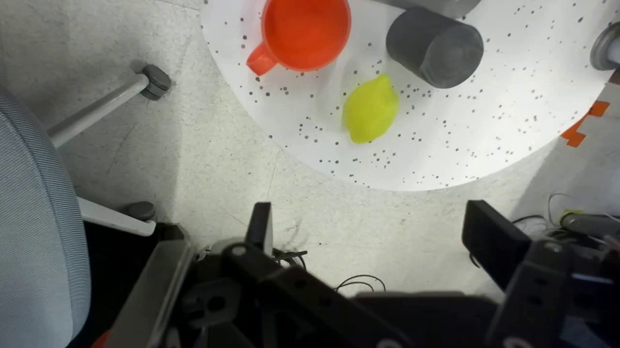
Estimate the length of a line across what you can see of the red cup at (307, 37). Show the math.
Actual size ≈ 5.6 cm
Edges: (263, 37), (348, 37)
Size in pixels = 348 - 263 = 85 px
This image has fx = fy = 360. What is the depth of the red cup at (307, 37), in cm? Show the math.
Distance = focal length × actual size / size in pixels = 360 × 5.6 / 85 = 23.7 cm
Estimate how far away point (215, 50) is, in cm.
25.8
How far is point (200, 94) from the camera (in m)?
0.785
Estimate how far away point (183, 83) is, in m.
0.766
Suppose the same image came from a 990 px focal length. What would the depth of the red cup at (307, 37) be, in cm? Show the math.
Distance = focal length × actual size / size in pixels = 990 × 5.6 / 85 = 65.2 cm
